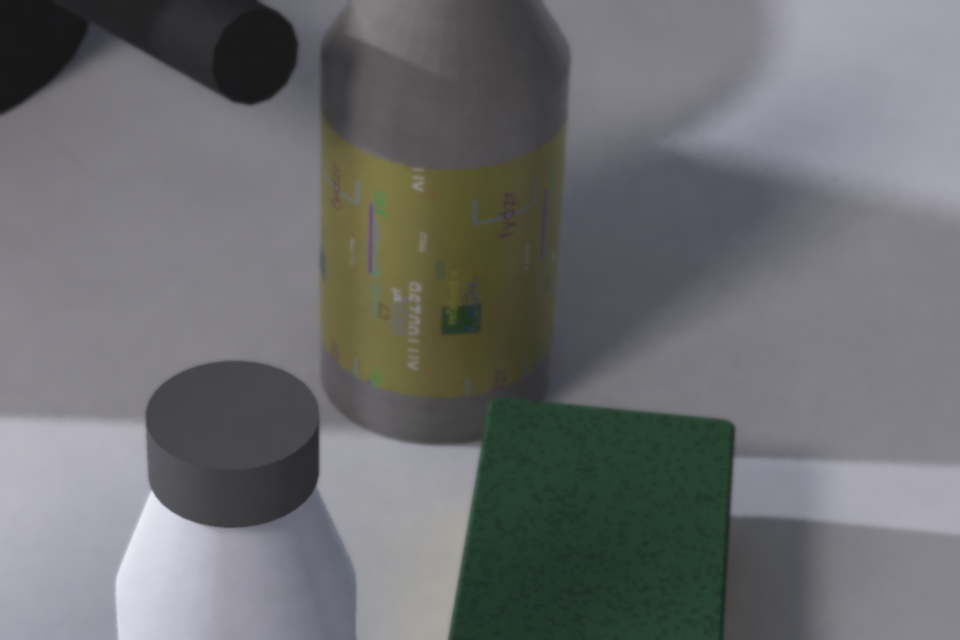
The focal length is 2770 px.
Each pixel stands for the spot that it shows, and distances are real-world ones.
[request] What distance separates pixel (867, 532) from pixel (138, 596)? Roughly is fine. Don't use digits.
[reply] Twenty-three centimetres.
[request] Range to pixel (867, 532)? Roughly is fine. Don't use digits.
[reply] Sixty-six centimetres.
[request] Checking: how far is pixel (199, 91) from my camera right now? Roughly is fine. Don't use digits.
[reply] Eighty centimetres.
[request] Which is further off, pixel (138, 596) or pixel (498, 472)?
[reply] Pixel (498, 472).
